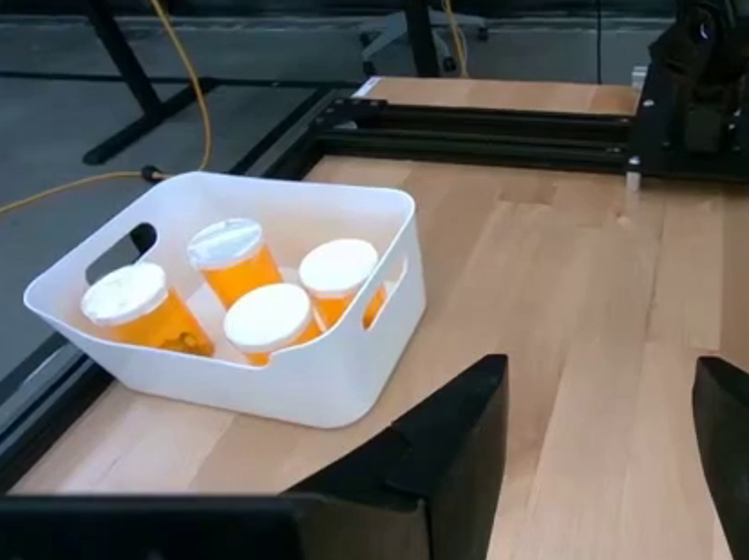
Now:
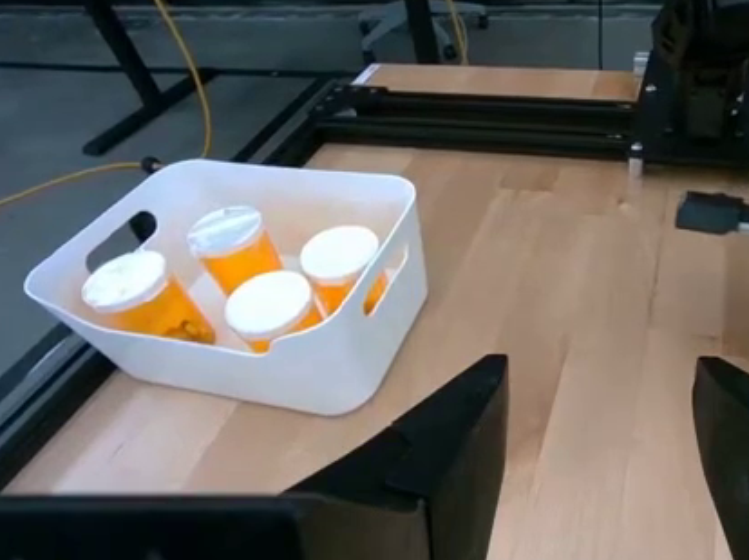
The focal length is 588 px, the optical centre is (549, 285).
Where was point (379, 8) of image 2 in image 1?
[379, 19]
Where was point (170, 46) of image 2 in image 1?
[172, 56]
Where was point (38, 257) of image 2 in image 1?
[39, 268]
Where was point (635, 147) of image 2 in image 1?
[633, 161]
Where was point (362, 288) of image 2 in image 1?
[362, 301]
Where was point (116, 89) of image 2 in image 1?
[117, 98]
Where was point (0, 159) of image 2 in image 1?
[0, 168]
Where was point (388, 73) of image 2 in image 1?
[388, 86]
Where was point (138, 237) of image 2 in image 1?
[138, 249]
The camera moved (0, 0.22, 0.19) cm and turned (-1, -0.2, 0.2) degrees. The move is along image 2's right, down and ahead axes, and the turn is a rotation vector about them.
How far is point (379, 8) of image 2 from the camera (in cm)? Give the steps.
Same point in image 1: (379, 19)
Lens distortion: small
Corrected for the turn = (379, 19) rotated by (1, 0.2, -0.2) degrees = (379, 7)
Shift in y = 7 - 8 = -1 px, too small to triangulate
Estimated depth: about 324.8 cm
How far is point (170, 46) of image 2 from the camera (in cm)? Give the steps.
Same point in image 1: (172, 56)
Lens distortion: small
Corrected for the turn = (172, 56) rotated by (1, 0.2, -0.2) degrees = (171, 46)
Shift in x = 171 - 170 = 1 px, too small to triangulate
Estimated depth: about 319.9 cm
